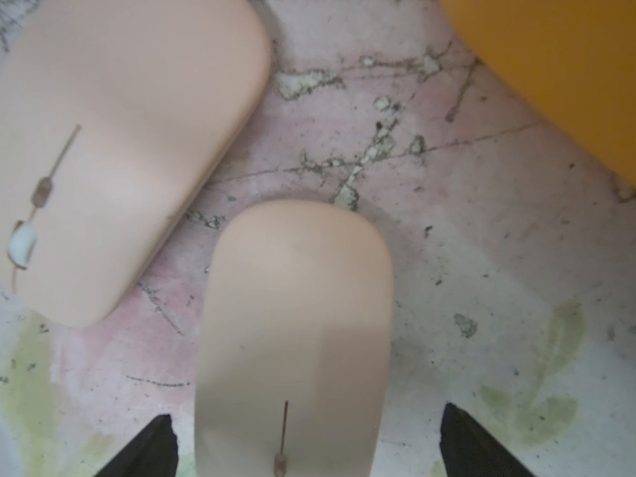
Q1. Distance of the yellow bin near (632, 55) from the lens? No need to be exact.
A1. It's roughly 0.09 m from the lens.

Q2. gripper has to go left to reach the yellow bin near (632, 55)? Return a boolean.
A2. false

Q3. On the wrist camera, does the arm need to shift up or down to be pointed dead at the yellow bin near (632, 55)?
A3. Up, in the image.

